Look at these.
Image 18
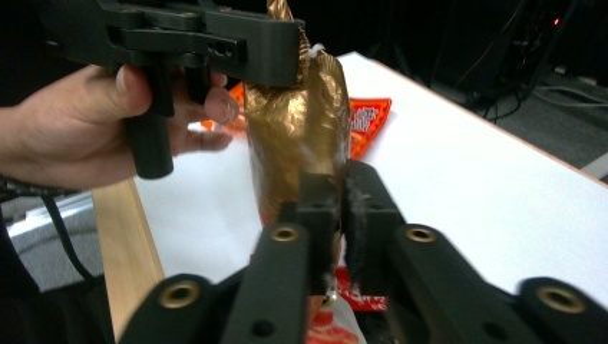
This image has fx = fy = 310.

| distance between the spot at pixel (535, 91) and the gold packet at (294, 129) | 2143 mm |
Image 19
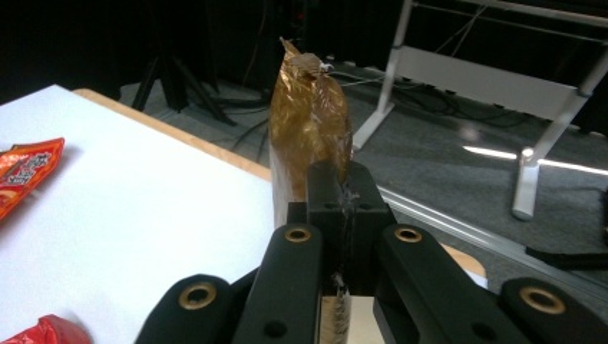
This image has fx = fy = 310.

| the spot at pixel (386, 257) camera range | 70 mm |
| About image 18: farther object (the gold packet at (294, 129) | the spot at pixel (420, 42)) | the spot at pixel (420, 42) |
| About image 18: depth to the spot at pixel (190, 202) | 389 mm |
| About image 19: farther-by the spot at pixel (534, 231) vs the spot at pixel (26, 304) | 919 mm |
